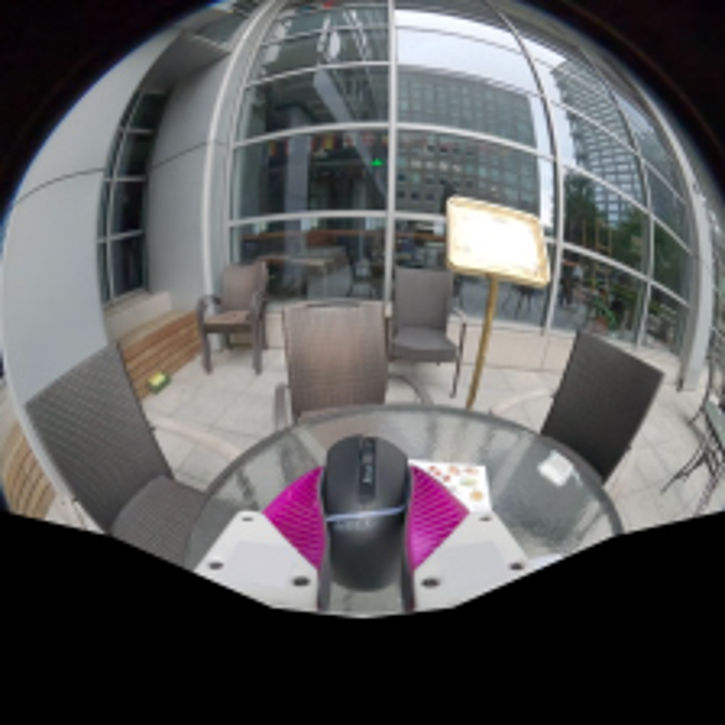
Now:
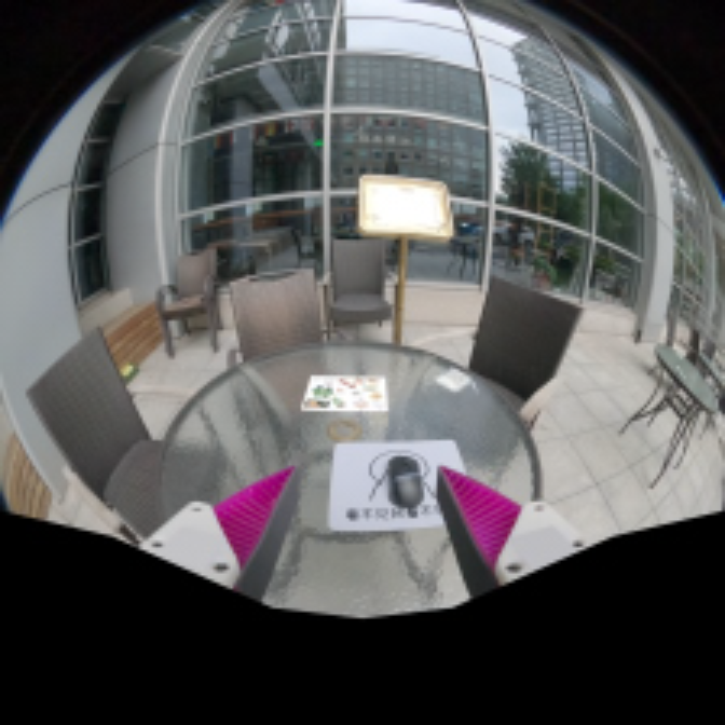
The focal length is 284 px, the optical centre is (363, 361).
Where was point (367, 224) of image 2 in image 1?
[457, 257]
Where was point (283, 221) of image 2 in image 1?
[336, 240]
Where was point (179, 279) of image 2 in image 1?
[224, 291]
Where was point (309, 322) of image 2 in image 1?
[372, 361]
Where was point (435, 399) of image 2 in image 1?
[537, 494]
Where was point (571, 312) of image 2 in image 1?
[652, 376]
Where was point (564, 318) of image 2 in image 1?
[646, 383]
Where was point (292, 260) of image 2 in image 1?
[346, 282]
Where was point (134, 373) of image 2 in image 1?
[165, 384]
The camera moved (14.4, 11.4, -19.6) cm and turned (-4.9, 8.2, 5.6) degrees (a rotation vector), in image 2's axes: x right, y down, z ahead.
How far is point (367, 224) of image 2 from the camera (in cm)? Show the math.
In image 1: (457, 257)
Lens distortion: too large to triangulate
Estimated depth ~ 112.6 cm
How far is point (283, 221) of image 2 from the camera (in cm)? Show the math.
In image 1: (336, 240)
Lens distortion: too large to triangulate
Estimated depth ~ 270.7 cm
